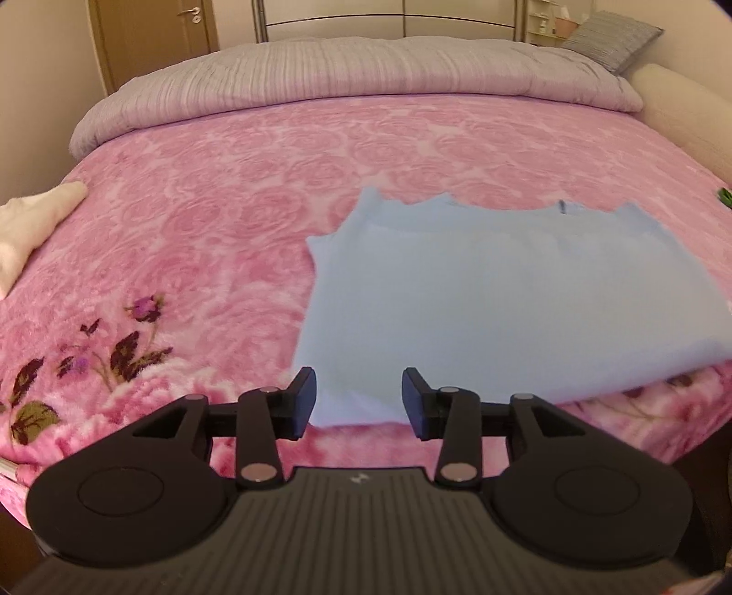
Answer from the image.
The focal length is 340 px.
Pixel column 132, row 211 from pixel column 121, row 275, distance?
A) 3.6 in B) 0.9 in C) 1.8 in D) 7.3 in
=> D)
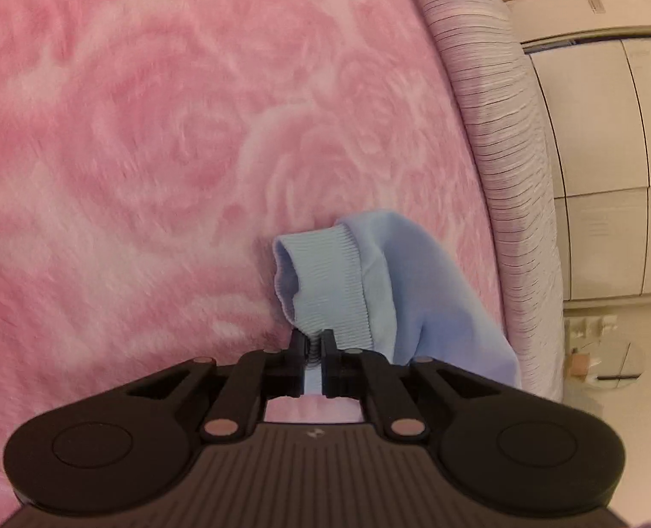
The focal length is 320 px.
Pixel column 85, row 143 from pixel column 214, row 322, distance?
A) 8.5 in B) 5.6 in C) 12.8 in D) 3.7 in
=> D)
